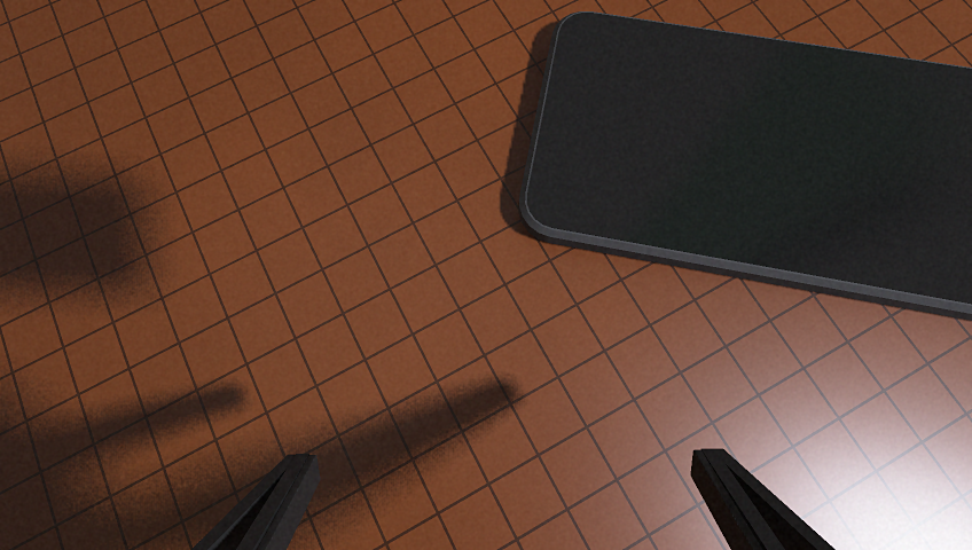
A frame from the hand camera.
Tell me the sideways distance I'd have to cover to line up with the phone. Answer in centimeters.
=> right: 6.9 centimeters
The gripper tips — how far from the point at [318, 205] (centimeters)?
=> 9.3 centimeters
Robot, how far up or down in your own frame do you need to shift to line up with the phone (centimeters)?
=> up: 4.7 centimeters
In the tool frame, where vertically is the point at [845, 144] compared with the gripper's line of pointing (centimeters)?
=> up: 5.0 centimeters
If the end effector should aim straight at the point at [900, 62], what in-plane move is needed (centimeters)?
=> right: 11.3 centimeters and up: 7.2 centimeters
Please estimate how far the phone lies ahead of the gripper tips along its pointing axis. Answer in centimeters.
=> 6.6 centimeters
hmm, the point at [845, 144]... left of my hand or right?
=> right
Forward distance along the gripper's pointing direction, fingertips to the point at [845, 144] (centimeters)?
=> 6.8 centimeters
